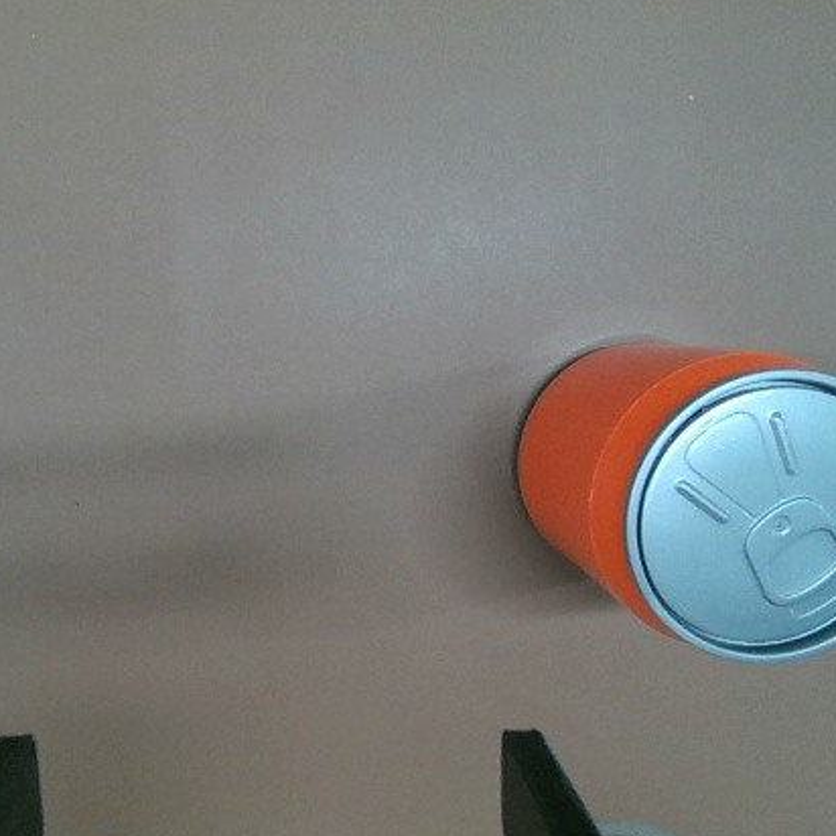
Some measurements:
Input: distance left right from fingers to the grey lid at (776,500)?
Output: 26.2 centimeters to the right.
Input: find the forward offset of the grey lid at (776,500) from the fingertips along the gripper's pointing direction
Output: 26.5 centimeters.
